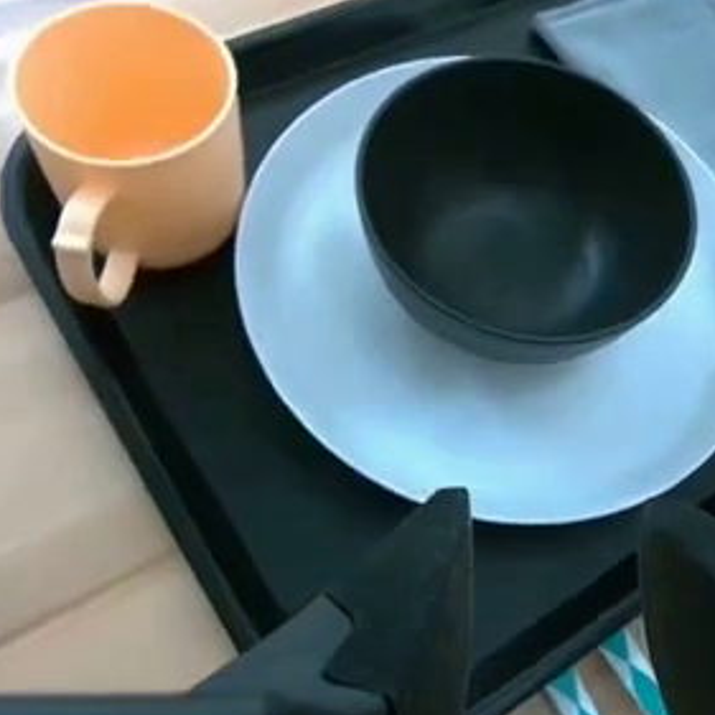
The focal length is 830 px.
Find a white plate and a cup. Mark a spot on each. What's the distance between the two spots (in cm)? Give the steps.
White plate: at (568, 438), depth ≈ 38.9 cm
Cup: at (123, 69), depth ≈ 35.9 cm
Gap across the image ≈ 25.7 cm
Depth gap = 38.9 − 35.9 = 3.0 cm
Distance = √(gap across the image² + depth gap²) = √(25.7² + 3.0²) = 25.9 cm
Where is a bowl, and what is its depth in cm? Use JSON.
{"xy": [522, 187], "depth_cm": 42.6}
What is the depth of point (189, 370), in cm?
37.6
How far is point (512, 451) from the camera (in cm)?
38.2
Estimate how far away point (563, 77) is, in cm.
39.5
